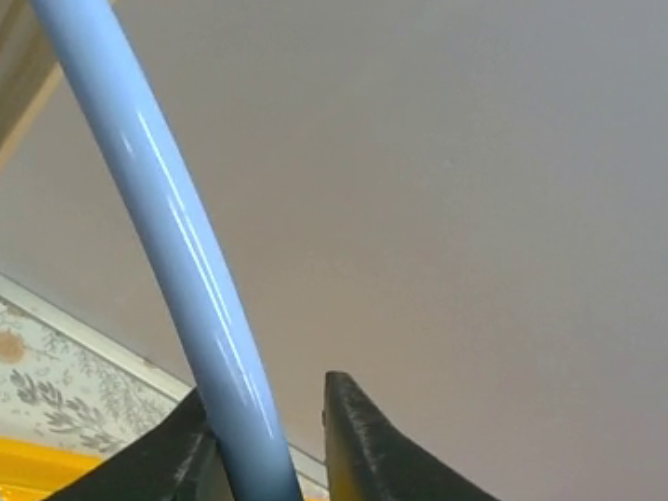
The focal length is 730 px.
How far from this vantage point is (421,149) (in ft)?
1.557

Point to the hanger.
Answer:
(133, 121)

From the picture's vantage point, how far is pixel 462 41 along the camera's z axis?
0.420 meters

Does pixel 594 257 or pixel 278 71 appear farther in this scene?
pixel 594 257

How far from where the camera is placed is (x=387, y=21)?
0.418 meters

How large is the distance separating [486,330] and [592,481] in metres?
0.241

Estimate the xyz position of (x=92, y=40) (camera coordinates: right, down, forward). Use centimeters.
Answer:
(-3.3, -2.9, 9.9)

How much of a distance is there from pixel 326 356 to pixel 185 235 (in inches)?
21.44

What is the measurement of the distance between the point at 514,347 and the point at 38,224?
39.5 cm

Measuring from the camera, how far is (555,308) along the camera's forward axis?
0.552 m

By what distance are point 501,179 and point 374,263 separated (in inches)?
4.63

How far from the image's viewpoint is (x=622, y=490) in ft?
2.337

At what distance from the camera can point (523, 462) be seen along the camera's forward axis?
0.706m

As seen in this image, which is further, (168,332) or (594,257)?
(168,332)

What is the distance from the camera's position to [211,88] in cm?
46.6

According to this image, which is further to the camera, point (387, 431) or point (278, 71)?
point (278, 71)

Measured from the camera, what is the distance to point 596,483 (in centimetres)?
70.9

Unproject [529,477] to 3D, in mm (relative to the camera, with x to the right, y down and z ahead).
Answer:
(194, 226, 724)
